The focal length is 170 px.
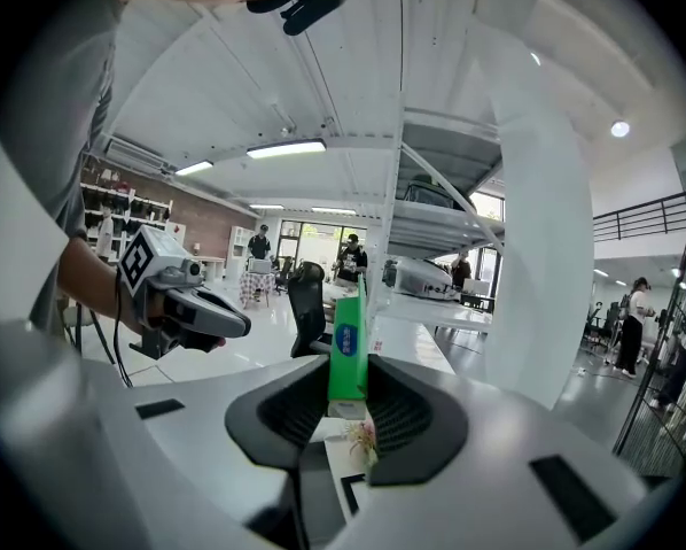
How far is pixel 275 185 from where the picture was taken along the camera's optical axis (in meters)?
3.159

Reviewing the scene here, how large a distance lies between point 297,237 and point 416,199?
356.2cm

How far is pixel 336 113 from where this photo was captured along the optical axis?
1284 mm

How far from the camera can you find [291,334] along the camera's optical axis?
2.277m

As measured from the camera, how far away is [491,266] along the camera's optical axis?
330.6 centimetres

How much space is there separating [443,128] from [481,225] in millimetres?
390

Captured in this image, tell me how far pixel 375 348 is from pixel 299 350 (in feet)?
1.680

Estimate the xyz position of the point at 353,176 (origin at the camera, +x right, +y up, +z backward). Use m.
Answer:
(0.156, 1.540, -2.485)

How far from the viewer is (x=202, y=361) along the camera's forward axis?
130.1 centimetres

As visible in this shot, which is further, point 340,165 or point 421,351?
point 340,165

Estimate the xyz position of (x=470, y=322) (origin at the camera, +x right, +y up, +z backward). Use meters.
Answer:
(0.467, -0.175, -0.533)

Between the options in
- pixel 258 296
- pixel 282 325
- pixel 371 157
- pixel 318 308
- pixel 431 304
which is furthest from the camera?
pixel 258 296

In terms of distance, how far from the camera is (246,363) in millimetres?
1489

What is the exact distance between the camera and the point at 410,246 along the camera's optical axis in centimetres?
136.0

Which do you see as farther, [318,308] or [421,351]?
[318,308]

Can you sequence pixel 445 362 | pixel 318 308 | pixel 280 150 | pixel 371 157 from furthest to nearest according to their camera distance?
pixel 371 157, pixel 280 150, pixel 318 308, pixel 445 362

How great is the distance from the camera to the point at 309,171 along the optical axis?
8.333 feet

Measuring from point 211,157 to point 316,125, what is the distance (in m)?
1.970

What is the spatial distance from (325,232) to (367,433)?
148.28 inches

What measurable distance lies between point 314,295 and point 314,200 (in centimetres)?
270.7

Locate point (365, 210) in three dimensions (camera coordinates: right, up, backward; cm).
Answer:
(46.3, 135.8, -350.8)

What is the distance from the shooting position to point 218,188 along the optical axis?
345.4 centimetres

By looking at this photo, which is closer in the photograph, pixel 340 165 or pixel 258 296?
pixel 340 165
